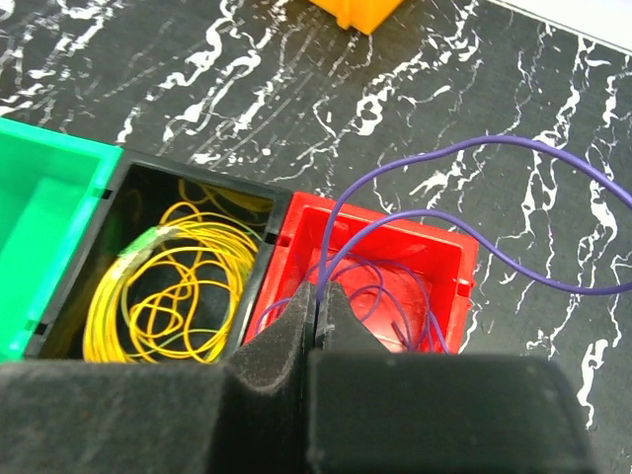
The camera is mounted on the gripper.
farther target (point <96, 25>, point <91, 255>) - point <96, 25>
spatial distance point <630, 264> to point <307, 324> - 13.3 inches
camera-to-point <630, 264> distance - 12.8 inches
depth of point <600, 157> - 14.1 inches
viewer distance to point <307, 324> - 4.0 inches
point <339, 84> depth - 15.7 inches
